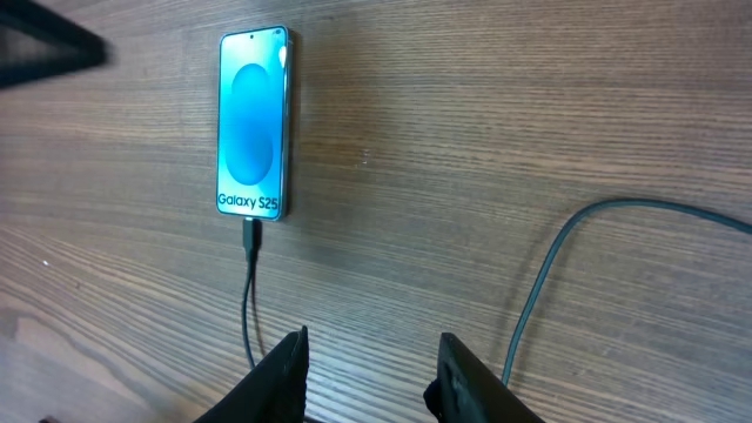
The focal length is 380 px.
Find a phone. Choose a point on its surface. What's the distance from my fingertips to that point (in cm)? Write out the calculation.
Where the fingertips would meet: pixel (371, 350), depth ≈ 9.5 cm
Phone: pixel (254, 51), depth ≈ 29.3 cm
Ahead = object depth − fingertip depth = 29.3 − 9.5 = 19.8 cm
Right of the fingertips ≈ -9.1 cm
Down from the fingertips ≈ -15.8 cm
Straight-line distance = √(ahead² + right² + down²) = √(19.8² + (-9.1)² + (-15.8)²) = 26.9 cm
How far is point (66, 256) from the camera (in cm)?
43.1
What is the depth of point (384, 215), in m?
0.26
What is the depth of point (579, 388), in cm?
21.8
